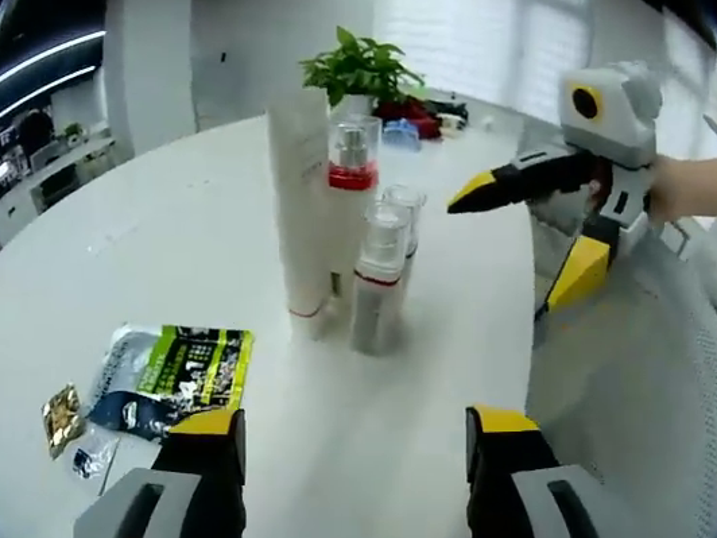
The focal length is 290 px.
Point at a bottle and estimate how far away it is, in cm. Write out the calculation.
Pixel: (378, 273)
Opposite edges: (353, 275), (400, 281)
Size in the image = √((400 − 353)² + (281 − 275)²) = 47 px
True size ≈ 3.0 cm
Distance = focal length × true size / size in the image = 290 × 3.0 / 47 = 18.5 cm
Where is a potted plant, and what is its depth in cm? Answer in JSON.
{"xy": [363, 74], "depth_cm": 68.0}
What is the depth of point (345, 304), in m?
0.260
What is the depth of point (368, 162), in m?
0.188
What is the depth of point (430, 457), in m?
0.169
